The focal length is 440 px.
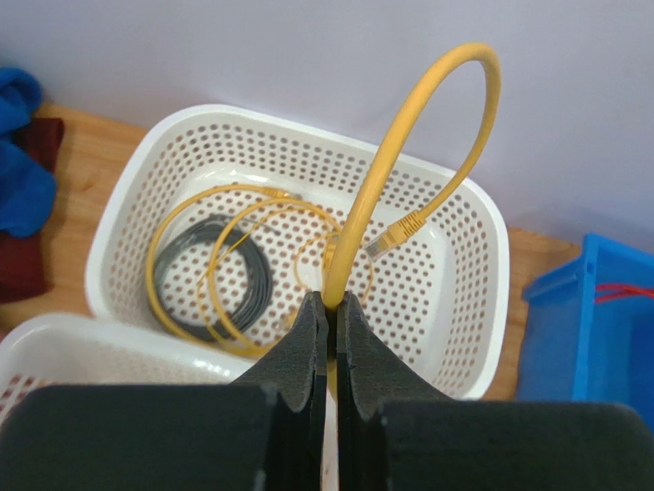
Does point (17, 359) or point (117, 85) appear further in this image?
point (117, 85)

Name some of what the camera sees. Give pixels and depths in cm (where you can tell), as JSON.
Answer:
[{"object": "thick yellow cable", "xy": [405, 133]}, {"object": "dark coil", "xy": [191, 276], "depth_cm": 44.5}]

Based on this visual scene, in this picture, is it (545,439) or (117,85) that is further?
(117,85)

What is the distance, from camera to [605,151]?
37.3 centimetres

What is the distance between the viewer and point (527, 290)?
48.9cm

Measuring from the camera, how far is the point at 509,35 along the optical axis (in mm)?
294

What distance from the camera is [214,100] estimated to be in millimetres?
428

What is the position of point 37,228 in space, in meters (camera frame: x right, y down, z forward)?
(-0.270, -0.015, 0.414)

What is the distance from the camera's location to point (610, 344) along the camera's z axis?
491mm

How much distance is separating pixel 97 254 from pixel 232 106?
0.182m

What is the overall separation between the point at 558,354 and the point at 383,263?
0.192 m

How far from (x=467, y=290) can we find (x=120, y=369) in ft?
1.085

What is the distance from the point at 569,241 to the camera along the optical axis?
1.730 ft

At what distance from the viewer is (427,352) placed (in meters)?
0.454

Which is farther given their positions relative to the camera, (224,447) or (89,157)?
(89,157)

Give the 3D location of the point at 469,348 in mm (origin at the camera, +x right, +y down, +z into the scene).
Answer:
(132, 96, 406)

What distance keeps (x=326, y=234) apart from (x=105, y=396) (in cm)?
44.7

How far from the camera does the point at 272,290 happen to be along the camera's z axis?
45.3cm
